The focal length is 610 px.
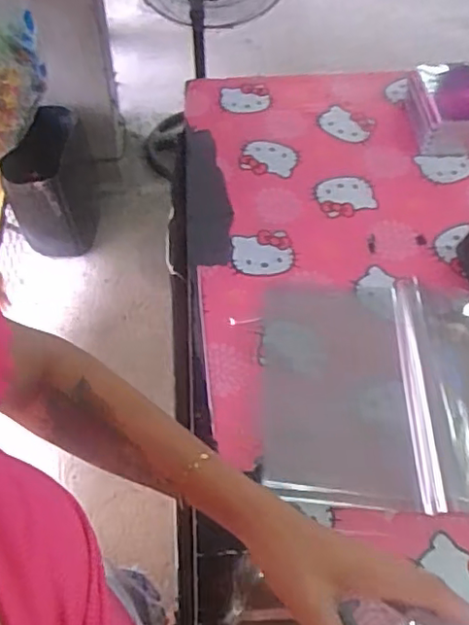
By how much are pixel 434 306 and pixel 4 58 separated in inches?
35.26

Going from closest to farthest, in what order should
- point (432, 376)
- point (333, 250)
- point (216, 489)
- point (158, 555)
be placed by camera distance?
point (216, 489) → point (432, 376) → point (333, 250) → point (158, 555)

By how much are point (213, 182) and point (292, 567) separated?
1.978 ft

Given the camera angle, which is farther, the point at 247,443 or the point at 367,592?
the point at 247,443

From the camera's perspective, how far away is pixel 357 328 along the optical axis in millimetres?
724

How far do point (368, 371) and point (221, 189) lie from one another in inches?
13.75

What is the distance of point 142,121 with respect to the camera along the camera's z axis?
2.376 meters

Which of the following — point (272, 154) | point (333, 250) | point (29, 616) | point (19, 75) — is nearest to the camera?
point (29, 616)

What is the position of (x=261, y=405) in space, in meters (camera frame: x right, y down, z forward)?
(0.028, 0.102, 0.672)

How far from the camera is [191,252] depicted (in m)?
0.799

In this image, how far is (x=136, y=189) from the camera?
2.183 m

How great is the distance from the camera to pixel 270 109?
38.29 inches

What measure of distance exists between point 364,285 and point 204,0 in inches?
54.34

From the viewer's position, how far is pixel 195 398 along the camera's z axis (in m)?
0.692

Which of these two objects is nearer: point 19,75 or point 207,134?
point 207,134

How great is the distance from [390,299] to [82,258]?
54.19 inches

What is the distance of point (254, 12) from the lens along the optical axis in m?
1.810

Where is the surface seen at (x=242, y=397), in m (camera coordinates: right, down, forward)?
(0.007, 0.094, 0.680)

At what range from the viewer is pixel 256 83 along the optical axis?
100.3 cm

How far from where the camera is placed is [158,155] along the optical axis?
231.8 cm

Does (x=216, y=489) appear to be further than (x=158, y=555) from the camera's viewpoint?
No

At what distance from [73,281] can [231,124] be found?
112.9 centimetres

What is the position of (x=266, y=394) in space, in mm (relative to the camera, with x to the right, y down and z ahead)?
(34, 90, 681)
